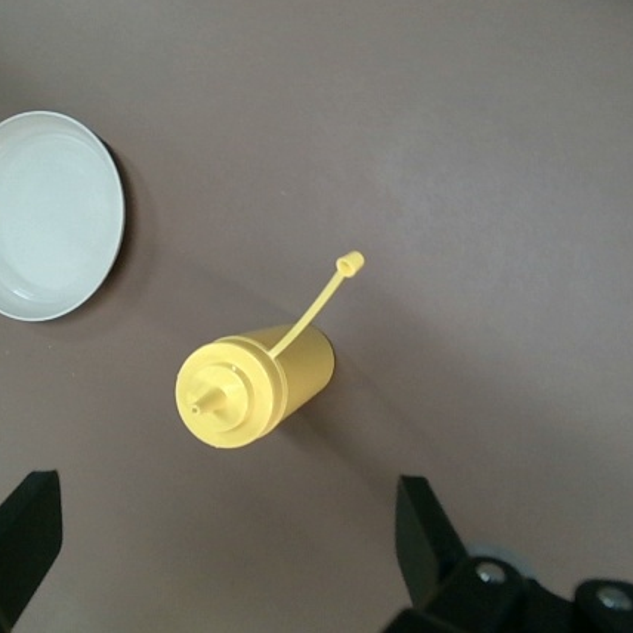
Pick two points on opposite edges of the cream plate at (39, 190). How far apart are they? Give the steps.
Actual size: about 19.8 cm
Edge pixels: (37, 111), (37, 320)
Apparent size = 320 - 111 = 209 px
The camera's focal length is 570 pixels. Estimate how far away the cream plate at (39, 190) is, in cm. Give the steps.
Distance from the camera = focal length * actual size / apparent size = 570 * 19.8 / 209 = 54.0 cm
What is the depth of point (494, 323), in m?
0.44
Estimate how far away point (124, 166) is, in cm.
53.6
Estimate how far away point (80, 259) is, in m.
0.54
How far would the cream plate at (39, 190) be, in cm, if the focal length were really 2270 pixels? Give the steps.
Distance from the camera = focal length * actual size / apparent size = 2270 * 19.8 / 209 = 215.1 cm
